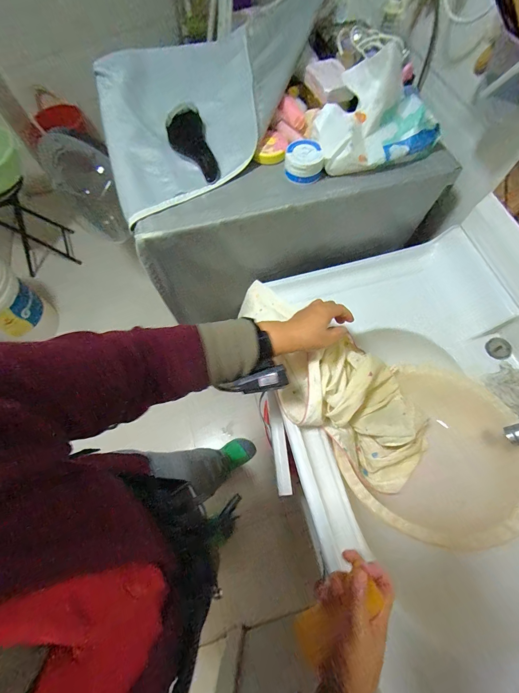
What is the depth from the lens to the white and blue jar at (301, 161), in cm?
51.2
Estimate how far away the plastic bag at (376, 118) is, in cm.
50.0
